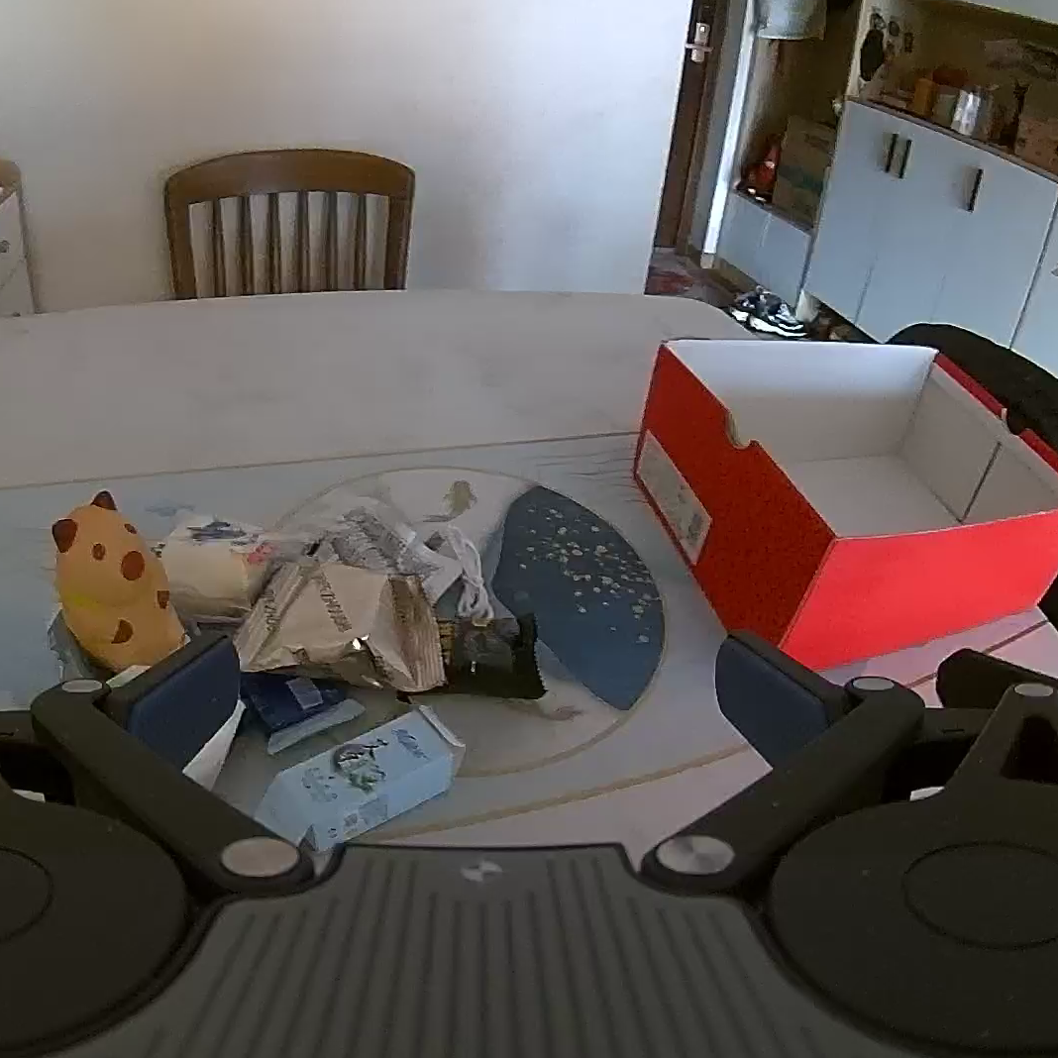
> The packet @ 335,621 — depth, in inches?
13.9 inches
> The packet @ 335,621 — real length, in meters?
0.098 meters
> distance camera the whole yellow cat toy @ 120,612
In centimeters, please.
27.5 centimeters
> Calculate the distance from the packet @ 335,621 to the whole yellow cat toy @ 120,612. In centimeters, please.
11.0 centimeters
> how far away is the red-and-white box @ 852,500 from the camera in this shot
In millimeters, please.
546 millimeters
